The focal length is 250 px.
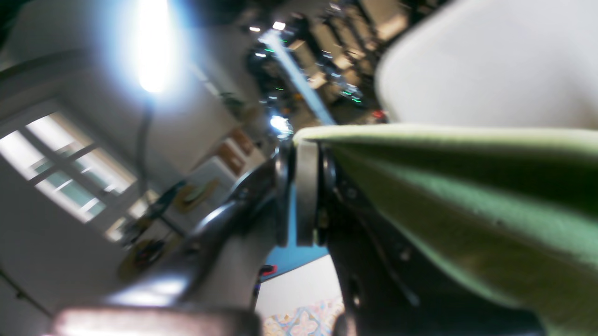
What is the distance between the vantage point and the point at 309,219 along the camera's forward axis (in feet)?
0.32

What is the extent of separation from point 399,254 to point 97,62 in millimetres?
3927

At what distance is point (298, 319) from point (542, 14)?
80.0 cm

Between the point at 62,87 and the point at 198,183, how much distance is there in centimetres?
175.7

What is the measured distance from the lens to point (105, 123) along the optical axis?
2975 mm

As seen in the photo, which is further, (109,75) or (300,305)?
(109,75)

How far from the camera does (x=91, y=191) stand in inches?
106.45

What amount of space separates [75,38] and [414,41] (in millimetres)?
3708

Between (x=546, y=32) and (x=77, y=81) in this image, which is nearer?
(x=546, y=32)

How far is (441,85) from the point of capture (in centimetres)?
38.8

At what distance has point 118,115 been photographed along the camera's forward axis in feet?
9.97

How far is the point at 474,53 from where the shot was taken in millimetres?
362

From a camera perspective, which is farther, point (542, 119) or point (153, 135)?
point (153, 135)

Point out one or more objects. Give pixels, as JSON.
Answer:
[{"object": "t-shirt", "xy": [467, 186]}]

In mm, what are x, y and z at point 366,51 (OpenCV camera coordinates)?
(645, -1230, 2610)

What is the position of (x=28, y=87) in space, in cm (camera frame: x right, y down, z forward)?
(-274.7, -82.6, 247.1)

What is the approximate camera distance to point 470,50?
1.184 feet

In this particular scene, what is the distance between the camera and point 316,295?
73.4 cm
